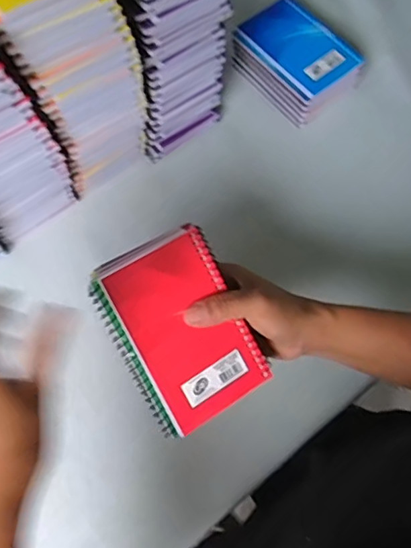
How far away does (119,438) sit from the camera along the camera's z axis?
1.696 ft

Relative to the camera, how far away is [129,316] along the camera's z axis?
381mm

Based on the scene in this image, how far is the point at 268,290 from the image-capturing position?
419 millimetres

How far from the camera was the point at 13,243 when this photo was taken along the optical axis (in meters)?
0.559

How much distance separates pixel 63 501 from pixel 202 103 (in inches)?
16.37

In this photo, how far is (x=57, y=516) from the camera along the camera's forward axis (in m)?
0.491

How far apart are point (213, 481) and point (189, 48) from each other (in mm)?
402

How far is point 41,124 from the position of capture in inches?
16.35

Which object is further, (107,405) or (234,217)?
(234,217)

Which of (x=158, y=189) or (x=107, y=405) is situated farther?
(x=158, y=189)

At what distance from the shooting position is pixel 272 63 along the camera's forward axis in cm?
56.8

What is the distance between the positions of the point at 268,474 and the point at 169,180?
310mm

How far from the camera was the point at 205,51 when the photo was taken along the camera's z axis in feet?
1.648

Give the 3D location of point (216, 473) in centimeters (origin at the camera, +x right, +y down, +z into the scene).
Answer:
(1.0, 17.6, 49.9)

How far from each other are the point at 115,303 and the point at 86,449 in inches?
7.90

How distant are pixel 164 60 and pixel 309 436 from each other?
37.2cm

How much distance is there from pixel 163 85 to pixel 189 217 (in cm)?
14.9

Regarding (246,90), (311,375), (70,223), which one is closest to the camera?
(311,375)

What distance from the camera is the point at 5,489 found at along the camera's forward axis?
12.07 inches

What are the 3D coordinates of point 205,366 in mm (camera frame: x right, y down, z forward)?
(1, 67, 404)

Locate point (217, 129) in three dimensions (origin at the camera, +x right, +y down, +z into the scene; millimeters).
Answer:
(15, -171, 599)

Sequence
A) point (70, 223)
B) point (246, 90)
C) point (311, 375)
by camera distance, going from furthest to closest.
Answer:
1. point (246, 90)
2. point (70, 223)
3. point (311, 375)
